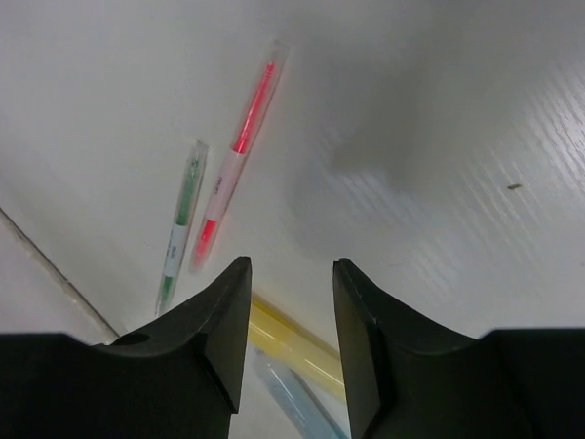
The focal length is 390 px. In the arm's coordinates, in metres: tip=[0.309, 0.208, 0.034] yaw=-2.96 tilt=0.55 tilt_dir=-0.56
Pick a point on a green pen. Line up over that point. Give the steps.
Green pen: at (192, 178)
Where the gripper would land: (333, 209)
Gap right in the image ≈ -0.084 m
Gap up in the image ≈ 0.002 m
Image right, in the arm's axes = (cos(yaw), sin(yaw)) = (cos(-2.96), sin(-2.96)) = (-0.984, -0.181)
Image up, in the arm's axes = (-sin(yaw), cos(yaw)) = (0.181, -0.984)
Move = gap right × image right + gap up × image up = -0.084 × (-0.984, -0.181) + 0.002 × (0.181, -0.984) = (0.083, 0.013) m
Goal = tip + move = (0.309, 0.208) + (0.083, 0.013) = (0.392, 0.221) m
Length of the move = √(0.083² + 0.013²) = 0.084 m
Lined up before the move (within 0.02 m)? 0.084 ≥ 0.02, so no
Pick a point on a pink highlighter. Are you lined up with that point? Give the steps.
Pink highlighter: at (257, 106)
Where the gripper would land: (333, 209)
Gap right in the image ≈ -0.039 m
Gap up in the image ≈ 0.047 m
Image right, in the arm's axes = (cos(yaw), sin(yaw)) = (cos(-2.96), sin(-2.96)) = (-0.984, -0.181)
Image up, in the arm's axes = (-sin(yaw), cos(yaw)) = (0.181, -0.984)
Move = gap right × image right + gap up × image up = -0.039 × (-0.984, -0.181) + 0.047 × (0.181, -0.984) = (0.047, -0.039) m
Goal = tip + move = (0.309, 0.208) + (0.047, -0.039) = (0.356, 0.169) m
Length of the move = √(0.047² + (-0.039)²) = 0.061 m
Lined up (within 0.02 m)? 0.061 ≥ 0.02, so no
